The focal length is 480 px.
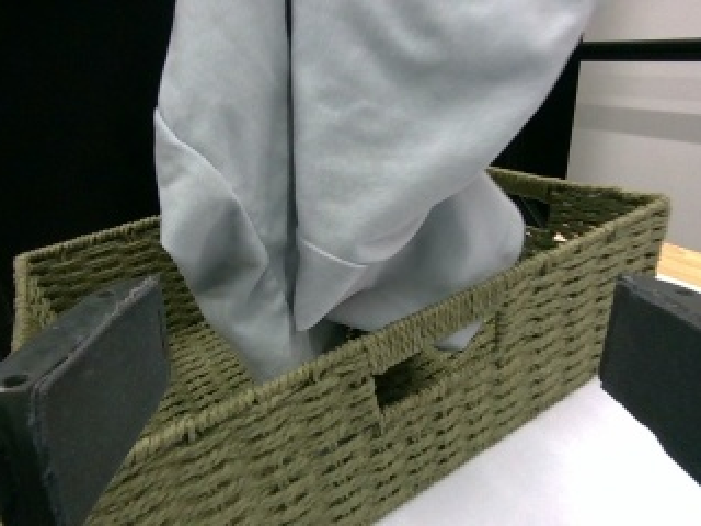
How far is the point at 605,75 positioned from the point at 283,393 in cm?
162.2

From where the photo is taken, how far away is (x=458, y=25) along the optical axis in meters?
0.170

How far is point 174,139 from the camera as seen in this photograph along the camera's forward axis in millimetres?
191

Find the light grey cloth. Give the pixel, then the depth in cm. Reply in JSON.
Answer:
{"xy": [351, 141], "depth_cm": 18.5}

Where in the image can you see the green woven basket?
(406, 384)

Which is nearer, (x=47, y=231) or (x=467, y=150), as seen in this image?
(x=467, y=150)

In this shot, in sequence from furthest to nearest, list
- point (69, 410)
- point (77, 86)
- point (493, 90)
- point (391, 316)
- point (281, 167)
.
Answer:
point (77, 86)
point (391, 316)
point (281, 167)
point (493, 90)
point (69, 410)

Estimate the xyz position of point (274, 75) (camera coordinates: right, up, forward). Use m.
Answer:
(-0.030, 0.075, 0.189)

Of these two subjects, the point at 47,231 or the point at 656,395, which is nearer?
the point at 656,395

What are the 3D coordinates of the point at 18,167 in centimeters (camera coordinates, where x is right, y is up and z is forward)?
(-44.9, 12.9, 63.1)

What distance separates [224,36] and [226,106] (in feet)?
0.085

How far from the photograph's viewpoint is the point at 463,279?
0.789ft

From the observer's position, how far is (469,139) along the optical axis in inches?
7.18

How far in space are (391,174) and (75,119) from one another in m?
0.632

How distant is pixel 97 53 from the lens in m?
0.637

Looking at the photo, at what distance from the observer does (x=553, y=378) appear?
29.9 cm

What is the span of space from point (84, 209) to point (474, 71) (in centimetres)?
68.0

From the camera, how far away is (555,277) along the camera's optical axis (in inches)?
10.41

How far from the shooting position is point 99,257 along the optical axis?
0.375 metres
